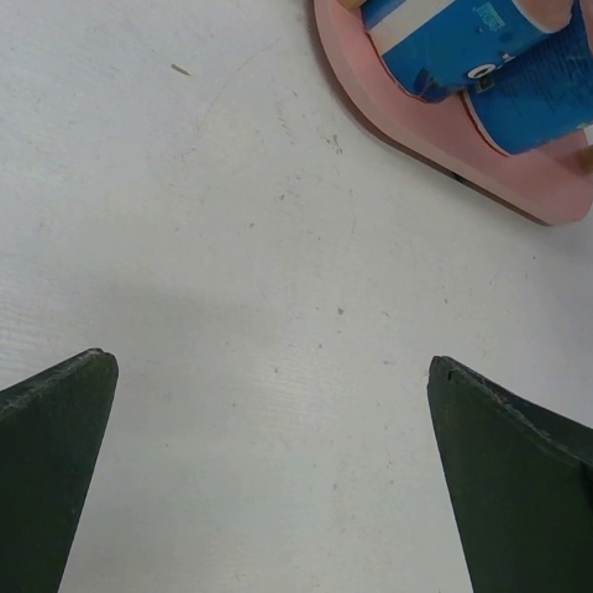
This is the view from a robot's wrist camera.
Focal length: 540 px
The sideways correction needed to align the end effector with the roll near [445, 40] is 4.4 in right.
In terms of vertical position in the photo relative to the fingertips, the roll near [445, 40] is further up.
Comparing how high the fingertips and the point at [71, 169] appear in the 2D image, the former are lower.
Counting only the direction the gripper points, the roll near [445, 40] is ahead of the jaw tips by 11.5 in.
